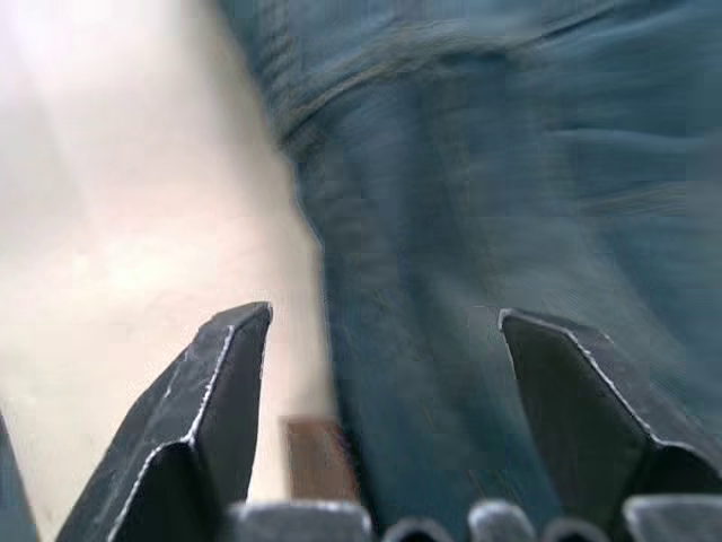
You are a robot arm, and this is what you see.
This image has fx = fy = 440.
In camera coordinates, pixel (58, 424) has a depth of 153 mm.
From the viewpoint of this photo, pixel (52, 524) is 146 mm away.
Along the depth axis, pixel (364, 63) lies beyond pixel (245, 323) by 67 mm.
